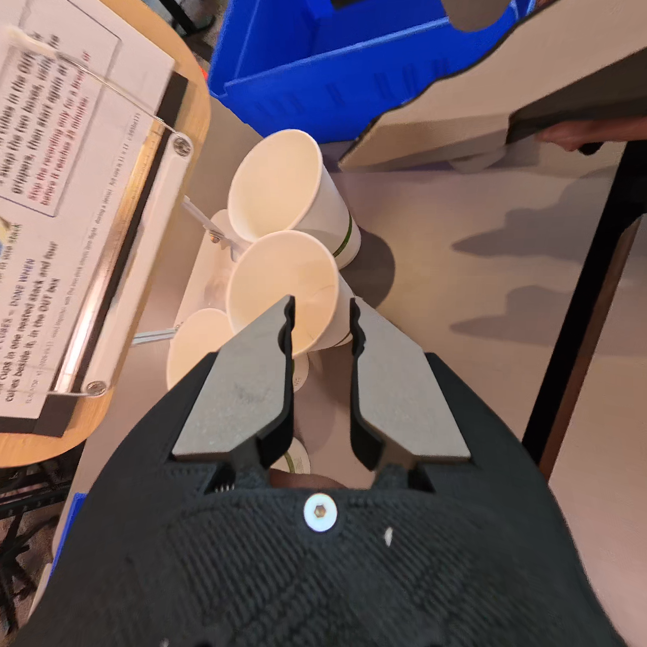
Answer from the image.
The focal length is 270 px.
[INFO] the spot at pixel x=483, y=87 depth (from camera): 0.09 m
[INFO] camera-to-spot at pixel x=48, y=463 distance: 2.15 m
[INFO] the spot at pixel x=31, y=116 z-depth: 0.17 m
[INFO] far object the spot at pixel x=375, y=181 vs the spot at pixel x=73, y=378: The spot at pixel x=375, y=181
